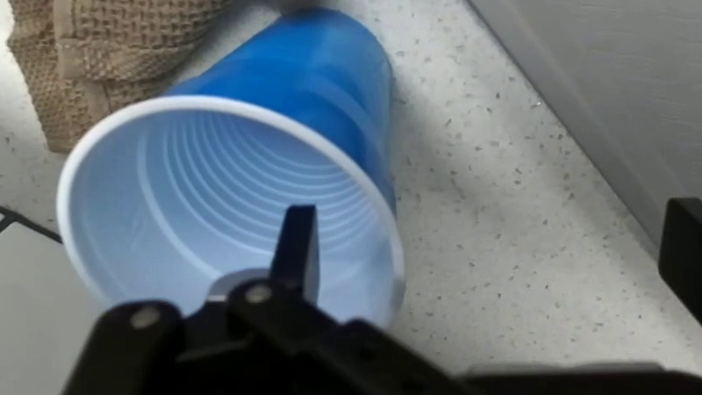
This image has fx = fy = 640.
### How far off is the spot at (87, 254) from whoever took this picture? Use millimeters.
172 millimetres

### Is it more than 460 millimetres from the camera to the spot at (611, 291)? Yes or no?
no

### Tell me the distance from the viewpoint to the spot at (100, 154). Use millimeters.
163 millimetres

### How much distance separates the camera from the spot at (5, 346)? Use millimeters.
289 millimetres

